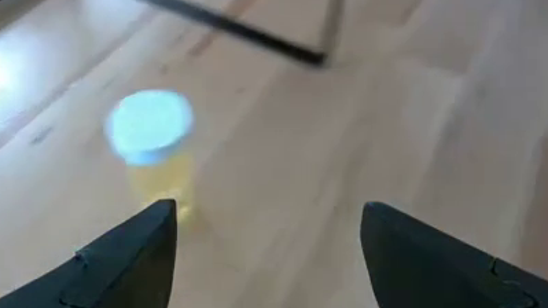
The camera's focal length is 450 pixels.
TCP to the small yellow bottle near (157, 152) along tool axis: 1.6 inches
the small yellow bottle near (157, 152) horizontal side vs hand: Left
